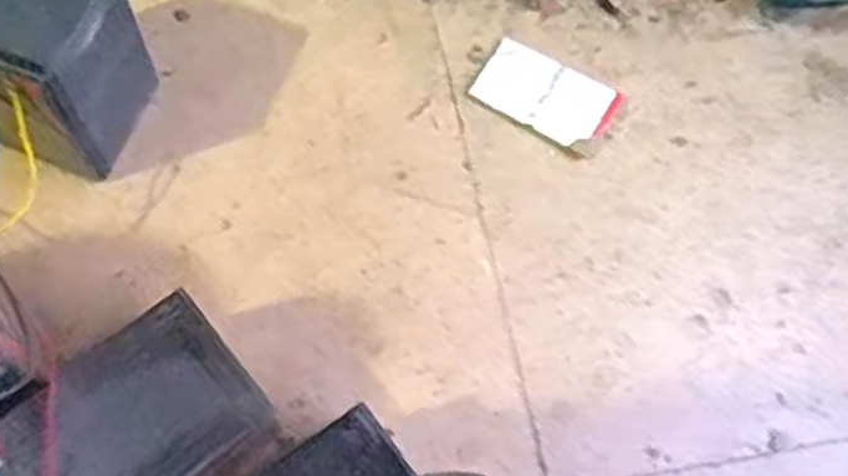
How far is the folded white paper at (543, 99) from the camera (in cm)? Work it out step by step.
Endpoints: (484, 66), (605, 127)
True size ≈ 10.9 cm
Size in the image = sqrt((605 - 484)^2 + (127 - 66)^2) = 136 px
Focal length ≈ 930 px
Distance from the camera = focal length * true size / size in the image = 930 * 10.9 / 136 = 74.5 cm
